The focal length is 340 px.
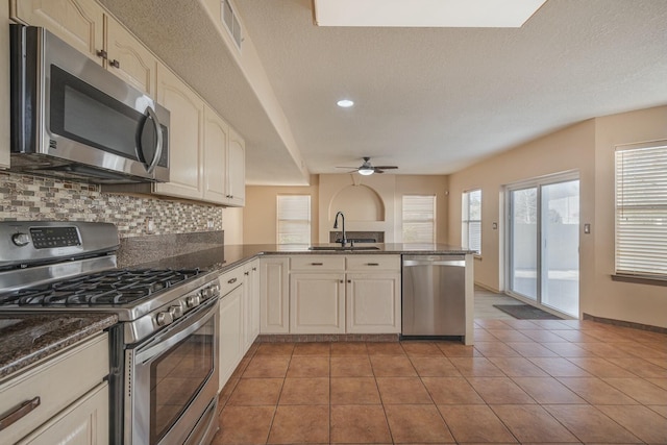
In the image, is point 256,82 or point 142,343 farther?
point 256,82

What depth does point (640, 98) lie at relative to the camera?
3.29m

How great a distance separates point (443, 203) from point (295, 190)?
362cm

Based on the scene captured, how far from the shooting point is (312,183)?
812 centimetres

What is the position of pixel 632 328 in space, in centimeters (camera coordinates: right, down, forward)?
(321, 114, 364)

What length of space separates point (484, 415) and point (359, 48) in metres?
2.52

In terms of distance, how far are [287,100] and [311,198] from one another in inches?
188

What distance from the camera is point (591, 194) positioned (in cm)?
392

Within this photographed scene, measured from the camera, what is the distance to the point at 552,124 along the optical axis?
13.5 feet

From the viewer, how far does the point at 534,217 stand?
16.7 ft

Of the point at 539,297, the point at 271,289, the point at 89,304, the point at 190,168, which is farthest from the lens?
the point at 539,297

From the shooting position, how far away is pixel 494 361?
2.84 m

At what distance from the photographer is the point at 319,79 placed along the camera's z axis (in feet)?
9.48

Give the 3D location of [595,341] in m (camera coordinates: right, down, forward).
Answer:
(2.55, 1.15, 3.29)

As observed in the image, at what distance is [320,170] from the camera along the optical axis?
745 centimetres

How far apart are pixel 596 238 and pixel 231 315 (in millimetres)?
4050

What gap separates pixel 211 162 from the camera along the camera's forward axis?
2.61 m

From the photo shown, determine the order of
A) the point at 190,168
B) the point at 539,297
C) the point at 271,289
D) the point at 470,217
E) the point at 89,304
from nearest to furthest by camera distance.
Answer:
the point at 89,304 → the point at 190,168 → the point at 271,289 → the point at 539,297 → the point at 470,217

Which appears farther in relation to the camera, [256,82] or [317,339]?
[317,339]

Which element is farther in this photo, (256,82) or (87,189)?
(256,82)

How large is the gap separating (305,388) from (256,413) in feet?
1.34

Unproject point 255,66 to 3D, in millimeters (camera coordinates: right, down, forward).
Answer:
(-558, -1123, 2430)

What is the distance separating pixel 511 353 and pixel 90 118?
3.39 meters
